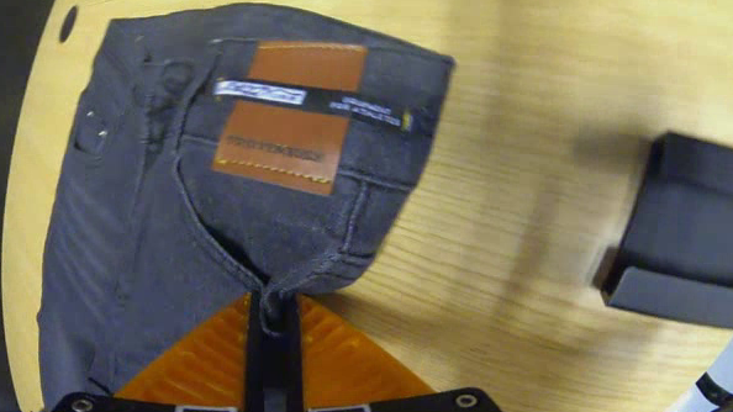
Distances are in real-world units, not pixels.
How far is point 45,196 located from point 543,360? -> Measured point to point, point 45,196 and point 543,360 are 44.6 cm apart.
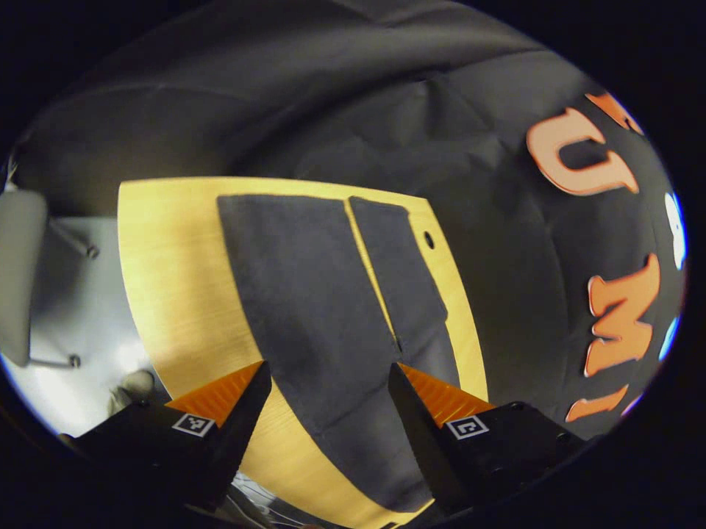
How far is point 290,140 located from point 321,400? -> Measured point to point, point 290,140 and point 321,400 are 82.7 cm apart.
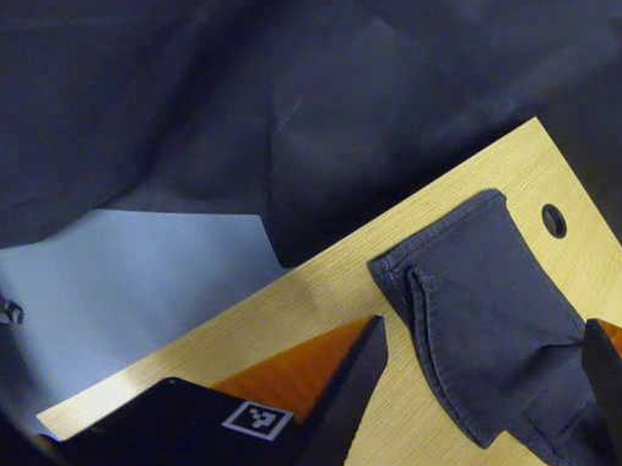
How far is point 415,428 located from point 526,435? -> Measured point to point, point 415,428 and point 526,435 are 14.3 cm apart.
